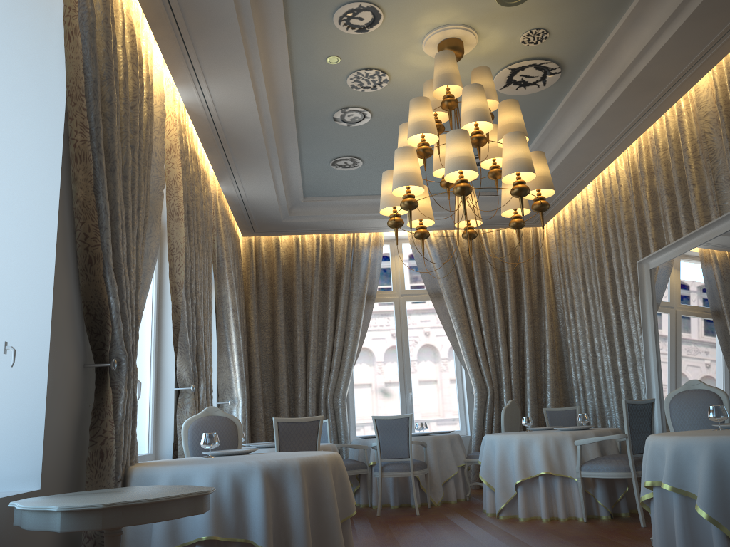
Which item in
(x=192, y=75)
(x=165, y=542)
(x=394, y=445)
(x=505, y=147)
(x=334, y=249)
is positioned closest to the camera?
(x=165, y=542)

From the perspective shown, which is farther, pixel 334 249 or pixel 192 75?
pixel 334 249

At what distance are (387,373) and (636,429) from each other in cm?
1099

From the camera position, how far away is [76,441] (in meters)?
3.69

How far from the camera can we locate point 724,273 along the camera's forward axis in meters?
5.61

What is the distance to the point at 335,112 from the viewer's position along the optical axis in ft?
22.5

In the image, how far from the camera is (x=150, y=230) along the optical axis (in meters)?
5.04

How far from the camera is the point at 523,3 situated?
522 centimetres

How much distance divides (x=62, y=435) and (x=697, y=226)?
5900 mm

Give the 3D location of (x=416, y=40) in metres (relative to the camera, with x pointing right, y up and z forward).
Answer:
(0.46, 2.09, 5.65)

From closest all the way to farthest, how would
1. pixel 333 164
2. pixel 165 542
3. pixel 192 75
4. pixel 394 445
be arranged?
pixel 165 542
pixel 192 75
pixel 394 445
pixel 333 164

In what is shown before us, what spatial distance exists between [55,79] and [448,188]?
333 cm

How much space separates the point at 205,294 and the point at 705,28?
5251 mm

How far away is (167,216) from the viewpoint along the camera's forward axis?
6012mm

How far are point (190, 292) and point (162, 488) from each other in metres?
3.54

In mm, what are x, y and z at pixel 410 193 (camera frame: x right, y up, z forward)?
(355, 628, 4952)

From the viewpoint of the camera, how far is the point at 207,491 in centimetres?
268

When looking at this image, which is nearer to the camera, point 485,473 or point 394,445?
point 485,473

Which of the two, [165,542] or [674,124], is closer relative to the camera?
[165,542]

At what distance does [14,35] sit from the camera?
149 inches

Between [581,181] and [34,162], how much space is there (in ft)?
22.7

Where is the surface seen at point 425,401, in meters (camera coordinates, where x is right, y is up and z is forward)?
(1.57, -3.34, 16.51)

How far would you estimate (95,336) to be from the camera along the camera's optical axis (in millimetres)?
3866
